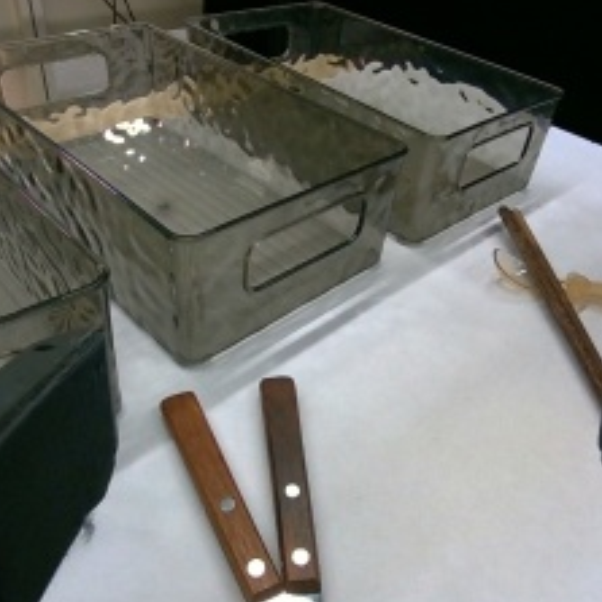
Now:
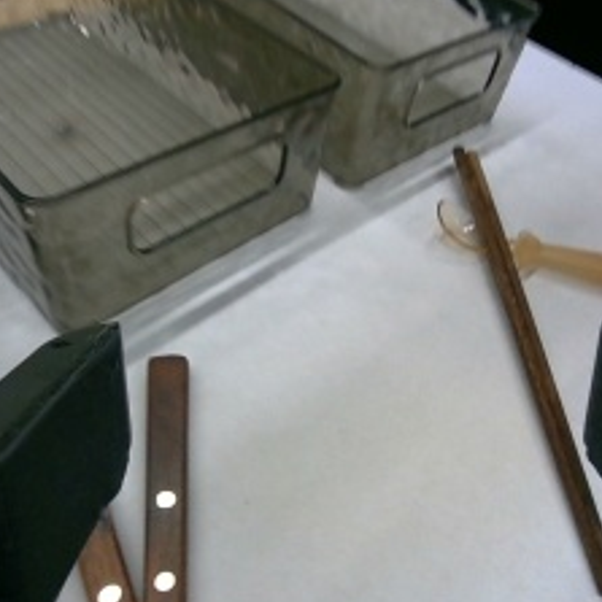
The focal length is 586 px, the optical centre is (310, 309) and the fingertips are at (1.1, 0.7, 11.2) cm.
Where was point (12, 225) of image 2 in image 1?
[152, 265]
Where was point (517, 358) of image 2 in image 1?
[583, 376]
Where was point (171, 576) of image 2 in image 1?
[305, 552]
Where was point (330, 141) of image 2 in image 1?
[396, 203]
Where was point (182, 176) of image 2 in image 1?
[286, 225]
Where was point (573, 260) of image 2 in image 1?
out of view
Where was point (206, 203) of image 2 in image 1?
[301, 252]
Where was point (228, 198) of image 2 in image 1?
[317, 248]
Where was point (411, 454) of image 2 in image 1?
[500, 458]
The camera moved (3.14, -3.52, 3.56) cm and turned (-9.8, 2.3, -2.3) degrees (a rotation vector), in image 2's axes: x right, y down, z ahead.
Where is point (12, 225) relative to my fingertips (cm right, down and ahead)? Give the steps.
In image 1: (152, 265)
Lens distortion: small
With the camera's turn undone = (152, 265) rotated by (9.8, -2.3, 2.3) degrees = (125, 154)
Parallax in x = 125 − 12 = 113 px
Pixels from centre = 125 − 310 = -185 px
Depth = (focal length × move right − pixels from centre × move ahead) ÷ parallax = (586 × 3.14 − (-185) × 3.56) ÷ 113 = (1840.04 − (-658.6)) ÷ 113 = 2498.64 ÷ 113 = 22.1 cm
Right of the camera = (x − centre x) × depth ÷ focal length = (12 − 310) × 22.1 ÷ 586 = -11.2 cm
Down from the camera = (y − centre y) × depth ÷ focal length = (225 − 309) × 22.1 ÷ 586 = -3.2 cm
Offset = (right, down, depth) − fingertips = (-11.2, -3.2, 22.1) − (1.1, 0.7, 11.2) = (-12.3, -3.9, 10.9) cm
Is that point where the fingertips would close? no
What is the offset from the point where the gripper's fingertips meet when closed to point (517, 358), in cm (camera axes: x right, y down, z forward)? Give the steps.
In image 1: (583, 376)
Lens distortion: small
With the camera's turn undone = (583, 376) rotated by (9.8, -2.3, 2.3) degrees = (552, 285)
Parallax in y = 285 − 358 = -73 px
Pixels from centre = 285 − 309 = -24 px
Depth = (focal length × move down − pixels from centre × move ahead) ÷ parallax = (586 × (-3.52) − (-24) × 3.56) ÷ (-73) = (-2062.72 − (-85.44)) ÷ (-73) = -1977.28 ÷ (-73) = 27.1 cm
Right of the camera = (x − centre x) × depth ÷ focal length = (517 − 310) × 27.1 ÷ 586 = 9.6 cm
Down from the camera = (y − centre y) × depth ÷ focal length = (358 − 309) × 27.1 ÷ 586 = 2.3 cm
Offset = (right, down, depth) − fingertips = (9.6, 2.3, 27.1) − (1.1, 0.7, 11.2) = (8.5, 1.6, 15.9) cm
Is that point where the fingertips would close? no
